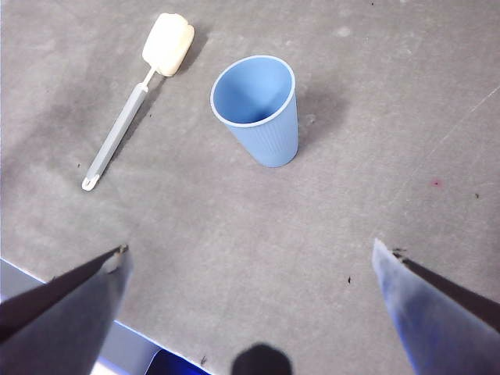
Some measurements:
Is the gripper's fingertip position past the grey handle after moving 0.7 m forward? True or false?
true

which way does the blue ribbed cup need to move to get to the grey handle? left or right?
left

